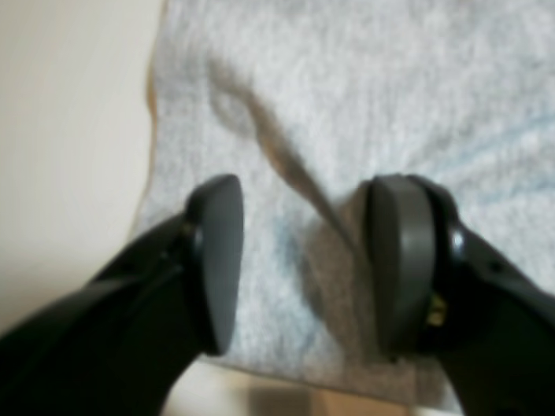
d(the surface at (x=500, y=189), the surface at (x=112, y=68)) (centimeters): 14.6
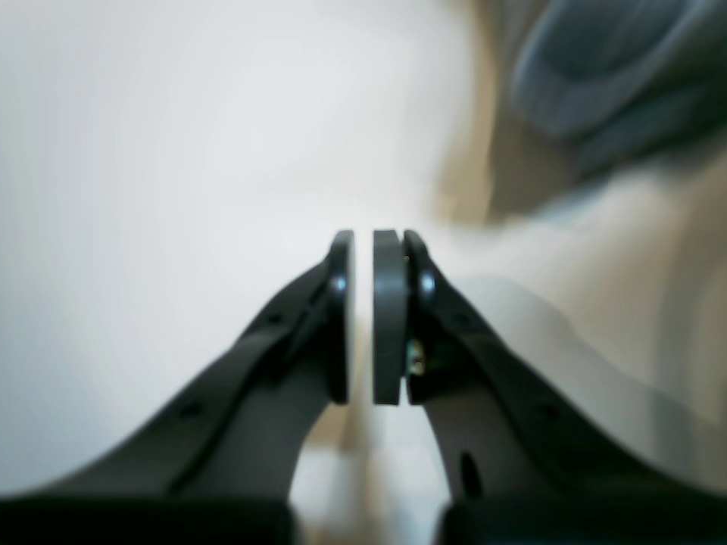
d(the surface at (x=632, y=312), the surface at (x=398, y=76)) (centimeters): 13.0
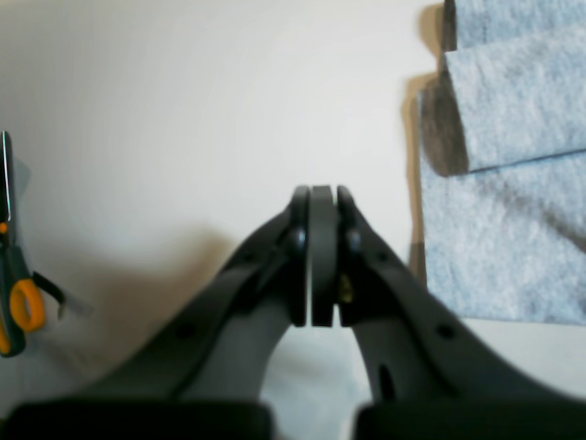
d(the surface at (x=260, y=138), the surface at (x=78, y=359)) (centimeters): 27.6
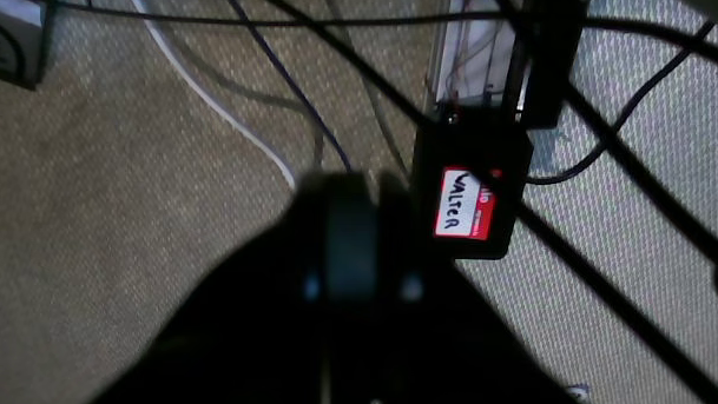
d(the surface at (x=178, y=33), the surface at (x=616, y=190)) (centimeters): 44.7
